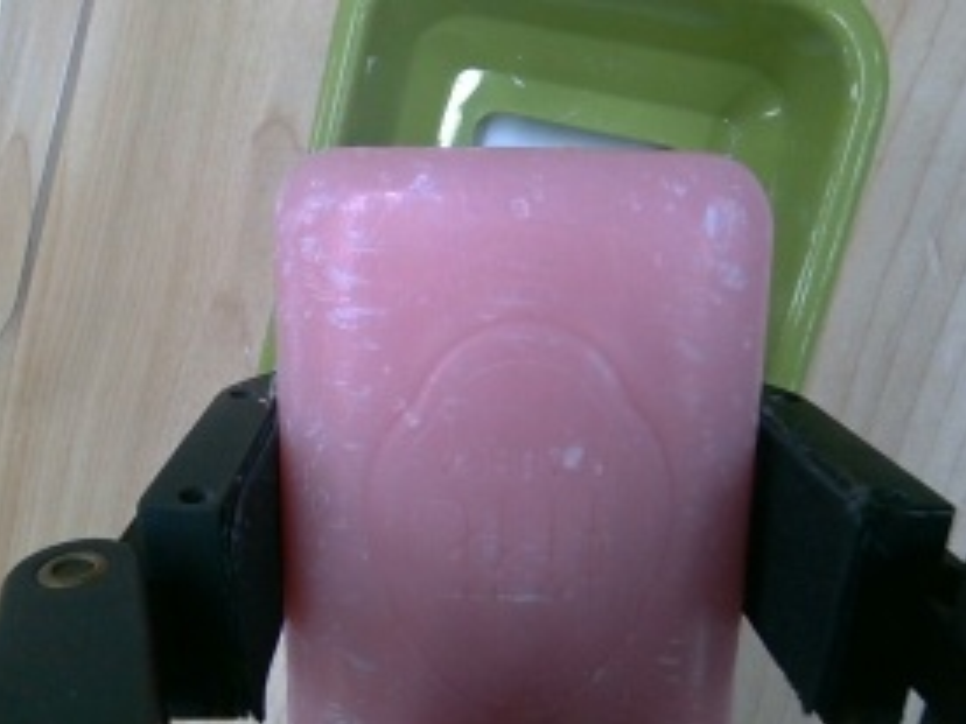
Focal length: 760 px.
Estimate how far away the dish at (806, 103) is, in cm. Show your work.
Actual size ≈ 9.1 cm
Edges: (330, 45), (855, 205)
Size in the image = sqrt((855 - 330)^2 + (205 - 45)^2) = 549 px
Depth = focal length * actual size / size in the image = 760 * 9.1 / 549 = 12.6 cm
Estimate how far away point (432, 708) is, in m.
0.083
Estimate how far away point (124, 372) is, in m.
0.180
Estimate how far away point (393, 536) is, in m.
0.079
